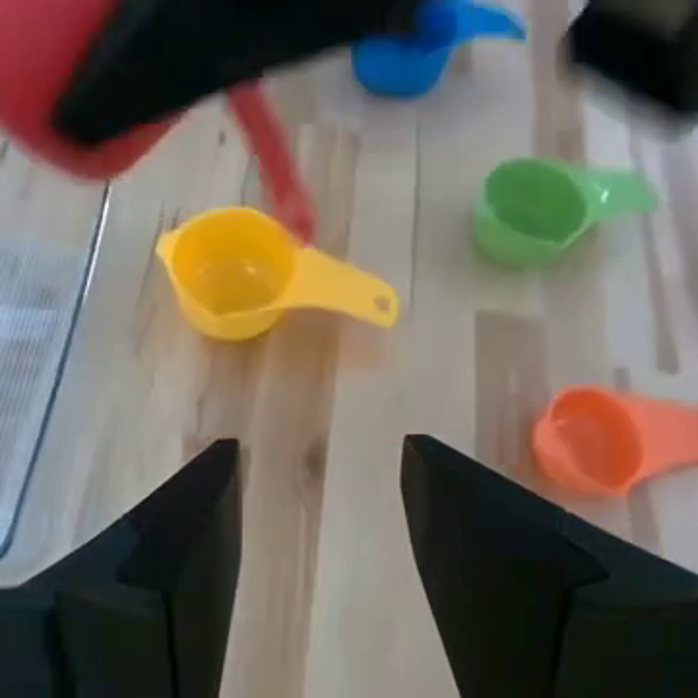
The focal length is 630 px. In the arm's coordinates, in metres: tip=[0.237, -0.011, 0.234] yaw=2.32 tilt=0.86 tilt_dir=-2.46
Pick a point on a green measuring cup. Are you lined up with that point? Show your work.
Green measuring cup: at (543, 200)
Where the gripper would land if lowered straight down: (246, 621)
Offset right in the image: about 0.201 m
Offset up in the image: about 0.269 m
Image right, in the arm's axes = (cos(yaw), sin(yaw)) = (cos(2.32), sin(2.32)) = (-0.681, 0.732)
Image up, in the arm's axes = (-sin(yaw), cos(yaw)) = (-0.732, -0.681)
Move = offset right * image right + offset up * image up = 0.201 * (-0.681, 0.732) + 0.269 * (-0.732, -0.681) = (-0.334, -0.036) m
Goal = tip + move = (0.237, -0.011) + (-0.334, -0.036) = (-0.097, -0.047) m
Length of the move = sqrt((-0.334)^2 + (-0.036)^2) = 0.336 m
Lined up (within 0.02 m)? 0.336 >= 0.02, so no
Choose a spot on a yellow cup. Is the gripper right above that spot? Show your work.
Yellow cup: at (247, 274)
Where the gripper would land if lowered straight down: (246, 621)
Offset right in the image: about -0.004 m
Offset up in the image: about 0.206 m
Image right, in the arm's axes = (cos(yaw), sin(yaw)) = (cos(2.32), sin(2.32)) = (-0.681, 0.732)
Image up, in the arm's axes = (-sin(yaw), cos(yaw)) = (-0.732, -0.681)
Move = offset right * image right + offset up * image up = -0.004 * (-0.681, 0.732) + 0.206 * (-0.732, -0.681) = (-0.148, -0.143) m
Goal = tip + move = (0.237, -0.011) + (-0.148, -0.143) = (0.089, -0.154) m
Length of the move = sqrt((-0.148)^2 + (-0.143)^2) = 0.206 m
Lined up (within 0.02 m)? 0.206 >= 0.02, so no
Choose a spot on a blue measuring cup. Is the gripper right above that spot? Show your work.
Blue measuring cup: at (398, 61)
Where the gripper would land if lowered straight down: (246, 621)
Offset right in the image: about 0.106 m
Offset up in the image: about 0.385 m
Image right, in the arm's axes = (cos(yaw), sin(yaw)) = (cos(2.32), sin(2.32)) = (-0.681, 0.732)
Image up, in the arm's axes = (-sin(yaw), cos(yaw)) = (-0.732, -0.681)
Move = offset right * image right + offset up * image up = 0.106 * (-0.681, 0.732) + 0.385 * (-0.732, -0.681) = (-0.354, -0.185) m
Goal = tip + move = (0.237, -0.011) + (-0.354, -0.185) = (-0.117, -0.196) m
Length of the move = sqrt((-0.354)^2 + (-0.185)^2) = 0.399 m
Lined up (within 0.02 m)? 0.399 >= 0.02, so no
